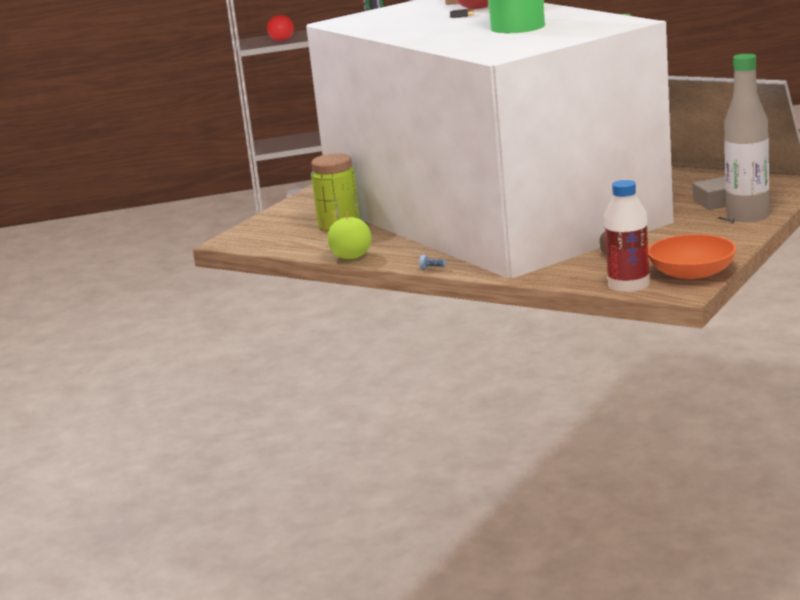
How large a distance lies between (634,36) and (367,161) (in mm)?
450

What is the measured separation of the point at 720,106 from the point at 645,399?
968 millimetres

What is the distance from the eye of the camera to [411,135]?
2.14 metres

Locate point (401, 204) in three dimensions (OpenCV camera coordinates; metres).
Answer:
(0.002, -0.139, 2.215)

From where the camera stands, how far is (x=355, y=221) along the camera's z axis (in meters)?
2.15

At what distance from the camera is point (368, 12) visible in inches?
92.54

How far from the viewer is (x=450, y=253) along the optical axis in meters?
2.14

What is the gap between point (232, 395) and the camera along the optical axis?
3.33 metres

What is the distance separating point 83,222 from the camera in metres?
4.63

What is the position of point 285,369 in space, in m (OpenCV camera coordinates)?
(-0.259, 0.157, 3.428)

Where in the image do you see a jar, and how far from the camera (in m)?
(334, 189), 2.258 m

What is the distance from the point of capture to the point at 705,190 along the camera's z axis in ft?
7.23

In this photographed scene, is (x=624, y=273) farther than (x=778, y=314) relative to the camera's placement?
No

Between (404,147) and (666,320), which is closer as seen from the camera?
(666,320)

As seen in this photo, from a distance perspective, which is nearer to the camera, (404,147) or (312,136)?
(404,147)

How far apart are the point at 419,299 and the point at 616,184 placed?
6.051ft

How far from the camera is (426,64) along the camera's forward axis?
2053 millimetres

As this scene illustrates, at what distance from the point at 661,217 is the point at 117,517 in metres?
1.26
